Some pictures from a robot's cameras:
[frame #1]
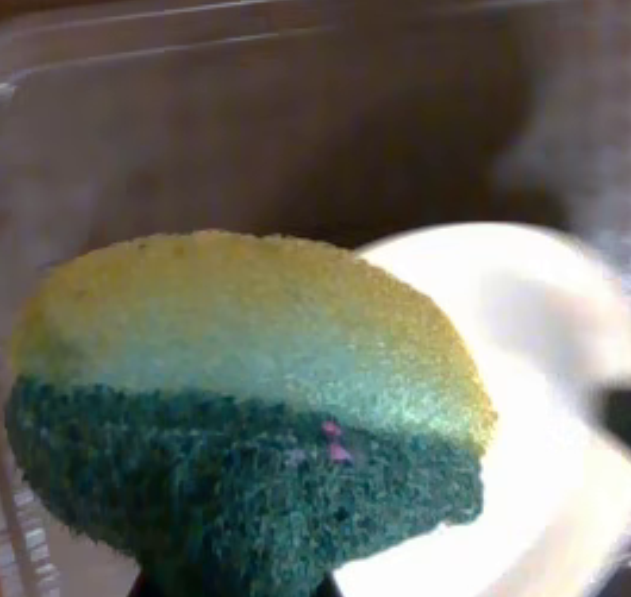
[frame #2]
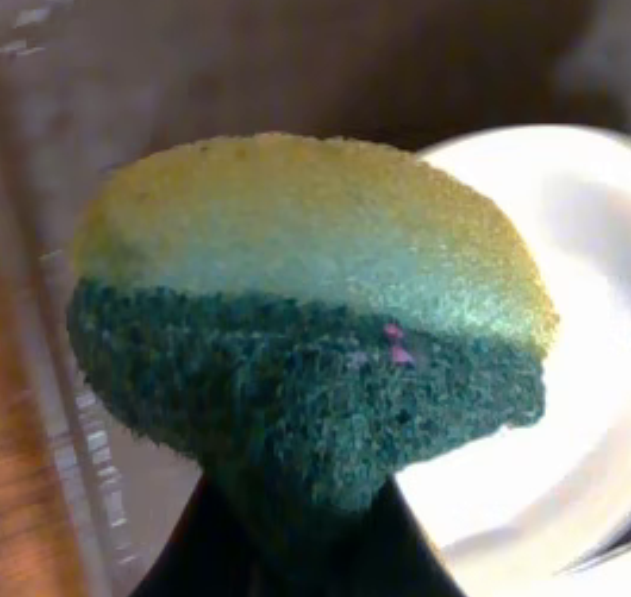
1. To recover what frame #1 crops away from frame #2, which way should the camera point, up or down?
down
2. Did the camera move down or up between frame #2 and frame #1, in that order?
up
